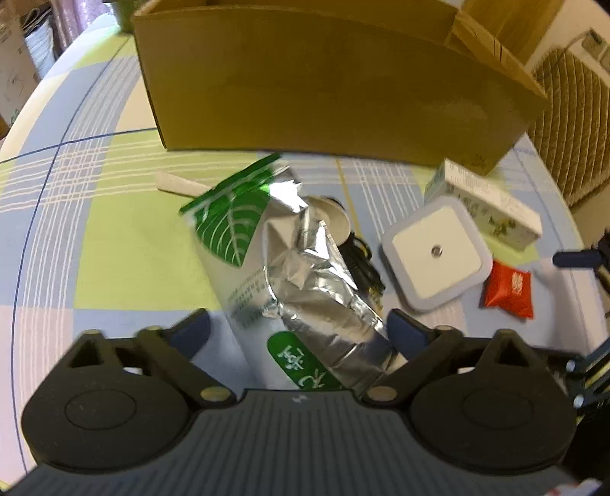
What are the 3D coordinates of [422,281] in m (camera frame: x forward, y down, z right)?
(0.172, 0.025, 0.080)

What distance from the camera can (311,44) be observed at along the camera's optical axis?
14.0cm

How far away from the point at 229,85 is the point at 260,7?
60 mm

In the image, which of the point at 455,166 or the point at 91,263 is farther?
the point at 455,166

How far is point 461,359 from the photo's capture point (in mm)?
80

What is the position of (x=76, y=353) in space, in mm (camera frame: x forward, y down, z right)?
(66, 36, -73)

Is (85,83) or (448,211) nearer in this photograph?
(448,211)

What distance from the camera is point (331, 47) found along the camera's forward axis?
0.142 metres

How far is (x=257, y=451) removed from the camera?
0.139 feet

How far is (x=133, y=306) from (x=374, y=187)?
0.211 metres

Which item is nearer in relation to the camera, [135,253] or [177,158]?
[135,253]

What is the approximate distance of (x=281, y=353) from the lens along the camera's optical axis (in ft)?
0.399

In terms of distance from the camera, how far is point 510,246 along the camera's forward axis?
23.1cm

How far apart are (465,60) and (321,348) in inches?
7.93

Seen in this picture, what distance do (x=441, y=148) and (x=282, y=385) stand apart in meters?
0.234

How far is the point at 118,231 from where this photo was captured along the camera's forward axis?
18.3cm

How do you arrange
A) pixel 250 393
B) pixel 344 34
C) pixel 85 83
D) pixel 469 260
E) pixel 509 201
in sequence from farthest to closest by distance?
1. pixel 85 83
2. pixel 509 201
3. pixel 469 260
4. pixel 344 34
5. pixel 250 393

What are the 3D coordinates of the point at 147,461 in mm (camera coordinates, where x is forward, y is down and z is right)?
(35, 40, -28)

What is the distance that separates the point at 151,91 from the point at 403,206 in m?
0.219

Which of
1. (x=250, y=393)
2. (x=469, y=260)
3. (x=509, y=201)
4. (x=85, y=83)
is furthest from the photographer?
(x=85, y=83)

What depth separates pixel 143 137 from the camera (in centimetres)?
22.3

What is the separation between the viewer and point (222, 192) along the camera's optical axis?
164 millimetres

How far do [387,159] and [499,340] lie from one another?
0.674 feet
